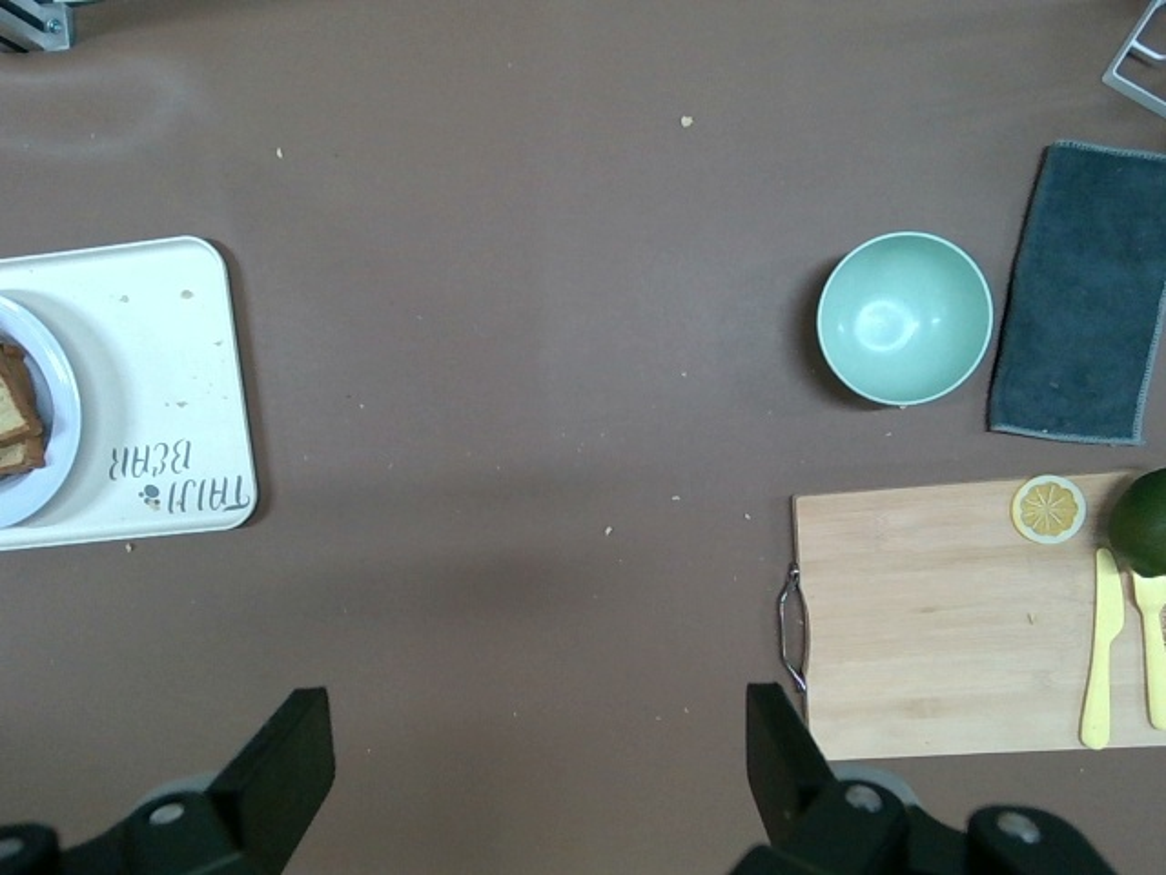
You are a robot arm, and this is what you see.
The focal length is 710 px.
Q: How wide must the gripper open to fit around the lemon slice at (1050,502) in m? Digits only.
A: 0.059
Q: Check whether the green bowl measures more than 0.2 meters from side to side.
A: no
Q: Tell me the distance between the plate at (26,493) and the lemon slice at (1050,502). Use m. Digits only.
A: 0.912
Q: Guess how far the green bowl is from the lens. Use m. Digits only.
A: 0.583
Q: Distance of the lemon slice at (1050,502) from the lens in m? Digits only.
A: 0.586
Q: How far apart are the cutting board at (953,624) and the green bowl at (904,308) in real space, point to point in m? Digits only.
A: 0.272
